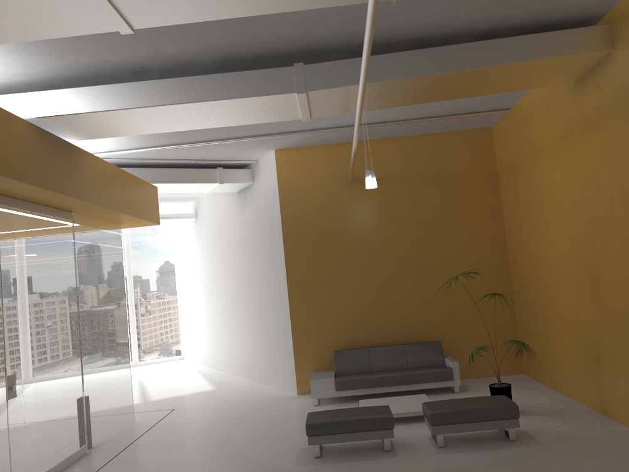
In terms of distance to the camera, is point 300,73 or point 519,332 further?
point 519,332

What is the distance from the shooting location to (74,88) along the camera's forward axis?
5.98m

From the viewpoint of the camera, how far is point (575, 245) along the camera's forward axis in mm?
7166

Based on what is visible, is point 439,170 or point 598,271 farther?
point 439,170

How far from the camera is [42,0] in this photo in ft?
12.5

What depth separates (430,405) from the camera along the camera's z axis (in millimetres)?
6510

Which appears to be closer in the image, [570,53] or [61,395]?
[570,53]

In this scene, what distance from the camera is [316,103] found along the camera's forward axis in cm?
631

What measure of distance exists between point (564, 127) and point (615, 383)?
127 inches

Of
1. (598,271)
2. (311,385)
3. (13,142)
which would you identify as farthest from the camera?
(311,385)

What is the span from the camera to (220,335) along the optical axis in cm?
1372

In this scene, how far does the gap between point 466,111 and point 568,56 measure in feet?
10.4

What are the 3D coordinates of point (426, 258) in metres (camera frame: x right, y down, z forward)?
(2.03, 0.40, 10.02)

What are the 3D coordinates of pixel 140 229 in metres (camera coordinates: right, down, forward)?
(-5.32, -0.20, 16.88)

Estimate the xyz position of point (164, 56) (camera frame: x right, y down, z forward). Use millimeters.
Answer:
(-1582, -1884, 5813)

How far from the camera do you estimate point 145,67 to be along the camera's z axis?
19.8 feet

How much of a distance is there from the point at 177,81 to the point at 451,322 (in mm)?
6454

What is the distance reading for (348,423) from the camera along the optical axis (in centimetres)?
627

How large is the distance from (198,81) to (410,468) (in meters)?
4.63

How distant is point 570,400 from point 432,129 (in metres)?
4.98

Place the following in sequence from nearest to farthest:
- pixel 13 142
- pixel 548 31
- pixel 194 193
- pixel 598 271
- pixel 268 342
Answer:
pixel 13 142 → pixel 548 31 → pixel 598 271 → pixel 268 342 → pixel 194 193

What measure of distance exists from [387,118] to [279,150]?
7.55 feet

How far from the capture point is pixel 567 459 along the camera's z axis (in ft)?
18.0
